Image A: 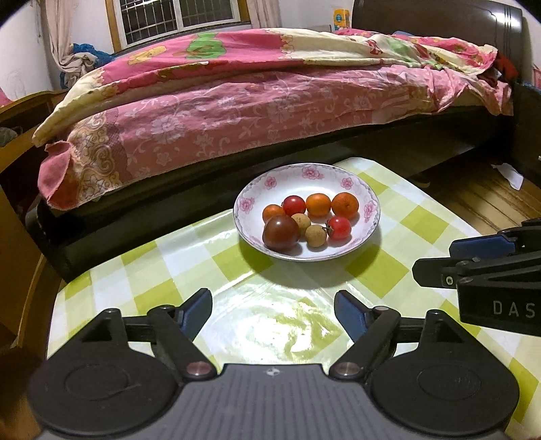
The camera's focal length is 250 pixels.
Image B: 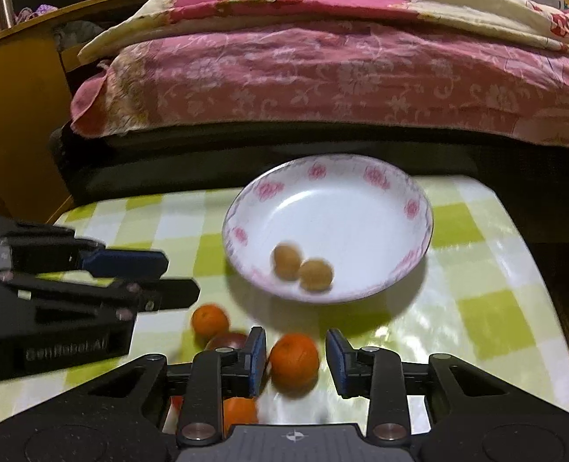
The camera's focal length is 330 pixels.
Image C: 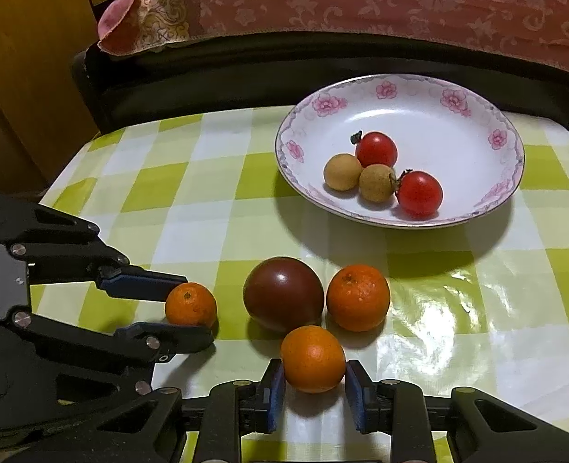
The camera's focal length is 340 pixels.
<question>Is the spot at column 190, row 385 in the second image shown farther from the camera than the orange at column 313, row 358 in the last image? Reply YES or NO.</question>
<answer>NO</answer>
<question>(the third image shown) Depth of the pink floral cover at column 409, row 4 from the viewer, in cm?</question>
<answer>24.2 centimeters</answer>
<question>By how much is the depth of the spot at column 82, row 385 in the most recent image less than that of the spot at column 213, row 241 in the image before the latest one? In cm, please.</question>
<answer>22.0 centimeters</answer>
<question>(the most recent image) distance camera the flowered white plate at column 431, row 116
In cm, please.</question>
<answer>27.0 centimeters</answer>
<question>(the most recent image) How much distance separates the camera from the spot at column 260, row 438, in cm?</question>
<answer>15.0 centimeters</answer>
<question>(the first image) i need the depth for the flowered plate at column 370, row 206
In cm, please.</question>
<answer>29.9 centimeters</answer>
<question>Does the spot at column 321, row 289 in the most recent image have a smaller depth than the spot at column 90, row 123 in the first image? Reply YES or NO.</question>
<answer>YES</answer>
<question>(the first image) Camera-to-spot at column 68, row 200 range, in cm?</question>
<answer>25.5 centimeters</answer>
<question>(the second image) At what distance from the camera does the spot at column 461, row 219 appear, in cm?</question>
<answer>28.9 centimeters</answer>
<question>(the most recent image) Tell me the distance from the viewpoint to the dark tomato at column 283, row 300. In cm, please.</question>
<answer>16.8 centimeters</answer>
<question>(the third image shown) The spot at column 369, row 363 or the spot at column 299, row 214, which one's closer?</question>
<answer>the spot at column 369, row 363</answer>
